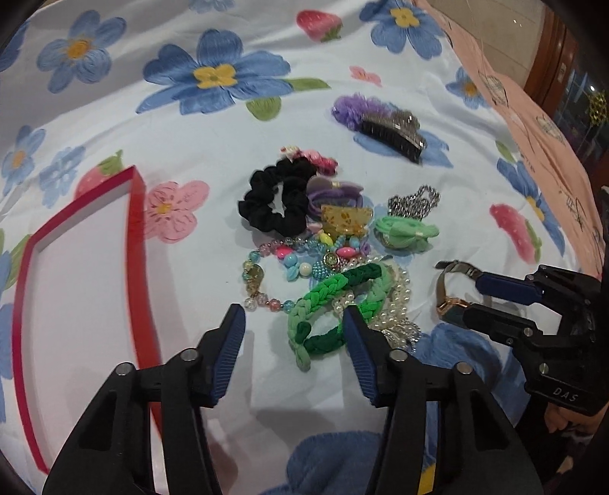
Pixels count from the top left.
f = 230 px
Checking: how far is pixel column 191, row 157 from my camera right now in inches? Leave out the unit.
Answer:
8.9
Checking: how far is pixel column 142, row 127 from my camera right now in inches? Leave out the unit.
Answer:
9.8
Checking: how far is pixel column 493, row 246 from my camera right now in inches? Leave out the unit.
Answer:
7.0
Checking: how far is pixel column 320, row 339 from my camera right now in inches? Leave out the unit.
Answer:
5.0
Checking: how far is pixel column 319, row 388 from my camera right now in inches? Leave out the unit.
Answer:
4.9
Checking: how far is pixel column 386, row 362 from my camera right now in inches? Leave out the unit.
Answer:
2.9
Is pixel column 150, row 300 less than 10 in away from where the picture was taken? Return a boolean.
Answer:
True
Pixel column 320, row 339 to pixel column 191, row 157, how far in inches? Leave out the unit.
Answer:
8.8
